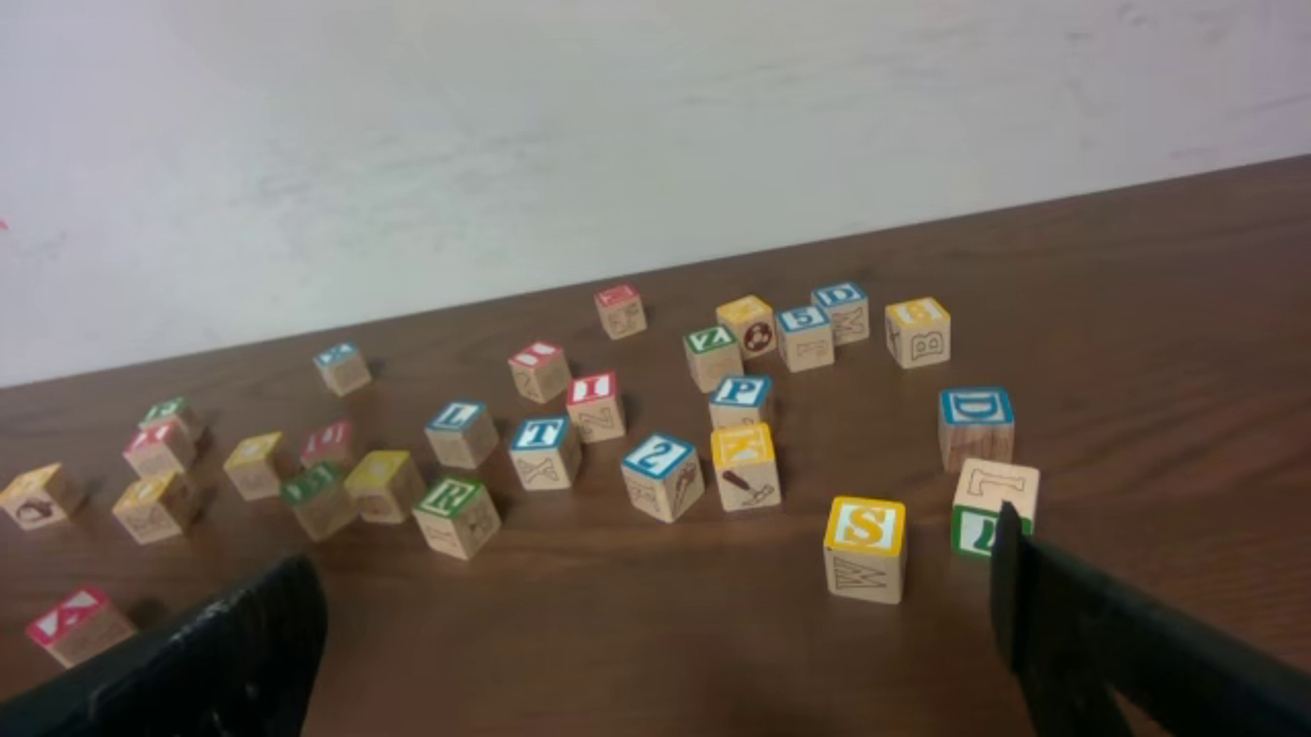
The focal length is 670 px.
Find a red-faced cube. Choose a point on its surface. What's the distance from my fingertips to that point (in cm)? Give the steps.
Where the fingertips would meet: at (647, 610), depth ≈ 9.5 cm
Red-faced cube: at (595, 406), depth ≈ 40.2 cm
Ahead = object depth - fingertip depth = 40.2 - 9.5 = 30.7 cm
Right of the fingertips ≈ -3.2 cm
Down from the fingertips ≈ -1.0 cm
Distance = √(ahead² + right² + down²) = √(30.7² + (-3.2)² + (-1.0)²) = 30.9 cm
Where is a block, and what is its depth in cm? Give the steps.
Position in the image: (867, 521)
Opposite edges: (860, 598), (870, 501)
Size in the image = √((870 - 860)² + (598 - 501)²) = 98 px
Actual size ≈ 4.1 cm
Distance = focal length · actual size / size in the image = 670 · 4.1 / 98 = 28.0 cm
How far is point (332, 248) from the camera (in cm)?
63.4
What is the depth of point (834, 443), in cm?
37.0
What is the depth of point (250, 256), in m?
0.643
